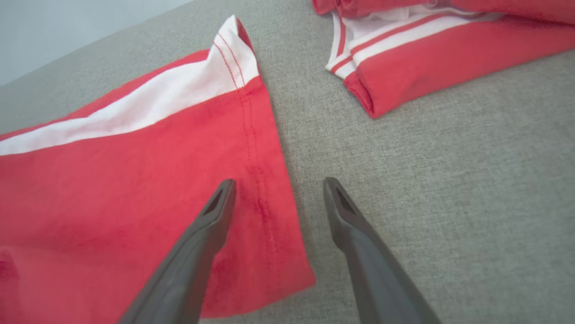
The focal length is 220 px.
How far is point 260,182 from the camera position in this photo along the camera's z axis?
121 mm

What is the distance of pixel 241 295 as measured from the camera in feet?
0.350

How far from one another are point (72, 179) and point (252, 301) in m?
0.160

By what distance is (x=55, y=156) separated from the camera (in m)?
0.164

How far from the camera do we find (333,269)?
100mm

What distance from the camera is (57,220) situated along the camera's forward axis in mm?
145

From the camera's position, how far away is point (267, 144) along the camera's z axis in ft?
0.423

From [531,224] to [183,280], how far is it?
0.136 metres

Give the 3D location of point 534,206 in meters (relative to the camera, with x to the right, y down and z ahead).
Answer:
(0.107, 0.011, 0.090)

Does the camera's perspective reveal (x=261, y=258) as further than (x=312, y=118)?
No

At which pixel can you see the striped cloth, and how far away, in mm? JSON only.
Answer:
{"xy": [426, 50], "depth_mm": 111}

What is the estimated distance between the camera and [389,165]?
110 millimetres

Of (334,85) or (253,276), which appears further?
(334,85)

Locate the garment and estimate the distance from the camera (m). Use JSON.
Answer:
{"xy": [135, 180], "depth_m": 0.144}

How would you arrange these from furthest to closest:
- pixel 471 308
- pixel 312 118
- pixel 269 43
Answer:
pixel 269 43, pixel 312 118, pixel 471 308

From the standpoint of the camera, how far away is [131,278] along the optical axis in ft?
0.395

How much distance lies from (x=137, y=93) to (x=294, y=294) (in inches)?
6.31

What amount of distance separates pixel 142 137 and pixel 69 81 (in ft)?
0.572

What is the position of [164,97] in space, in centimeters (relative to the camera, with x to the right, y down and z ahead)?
(-8.4, -5.6, 14.7)
